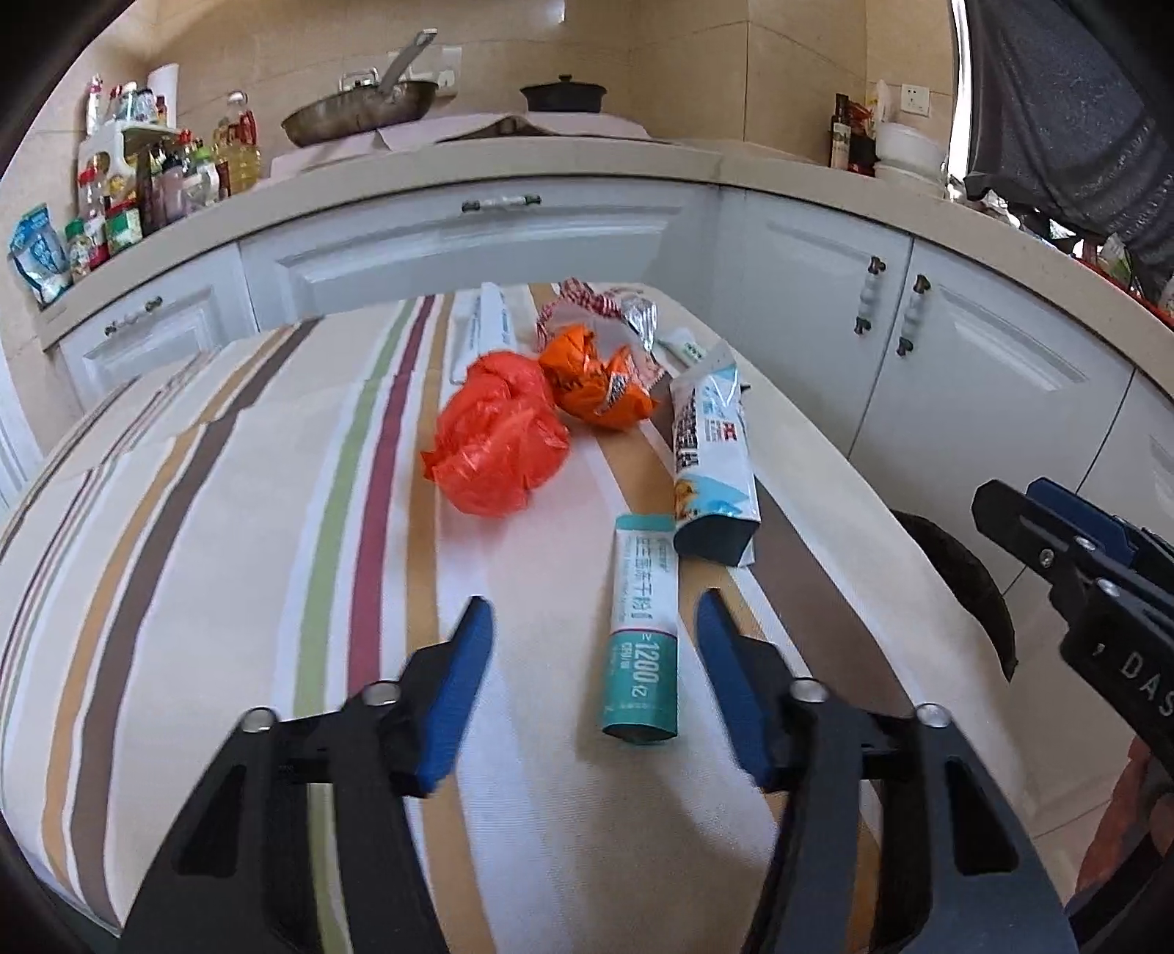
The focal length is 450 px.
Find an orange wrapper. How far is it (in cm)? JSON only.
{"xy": [596, 392], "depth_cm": 19.1}
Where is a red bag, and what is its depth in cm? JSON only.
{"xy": [503, 442], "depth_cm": 13.7}
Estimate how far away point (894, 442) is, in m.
0.552
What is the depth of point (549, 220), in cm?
60.5
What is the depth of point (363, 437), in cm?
21.3
